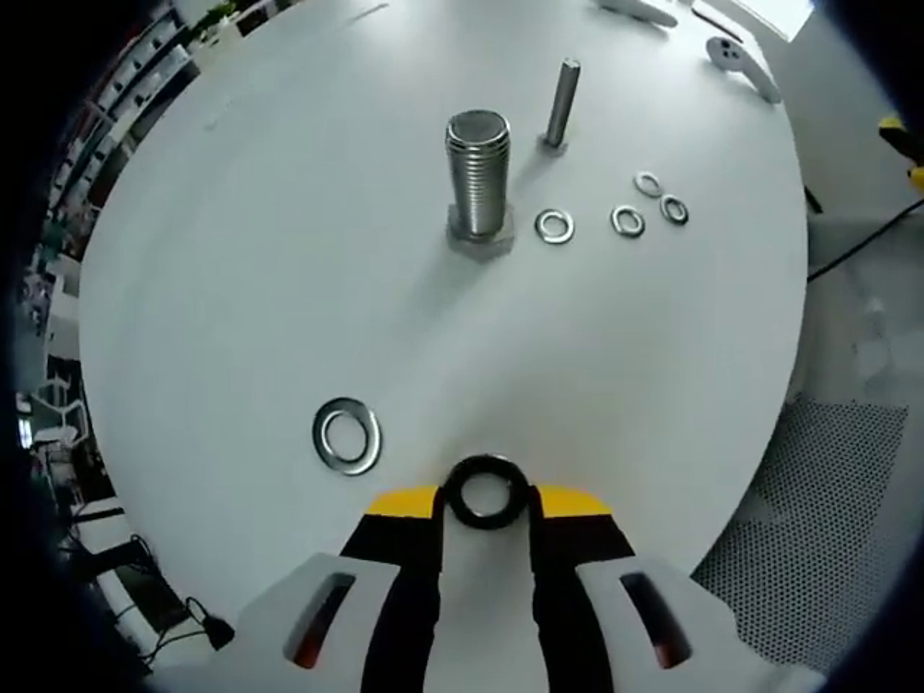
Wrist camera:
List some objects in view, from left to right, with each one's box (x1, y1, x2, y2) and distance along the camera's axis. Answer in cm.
- small silver washer: [312, 397, 383, 476], 12.9 cm
- thin silver bolt: [446, 110, 511, 238], 7.2 cm
- small silver washer: [534, 209, 575, 245], 13.6 cm
- small silver washer: [611, 205, 645, 238], 13.6 cm
- small silver washer: [634, 172, 664, 199], 14.0 cm
- small silver washer: [660, 195, 690, 225], 13.8 cm

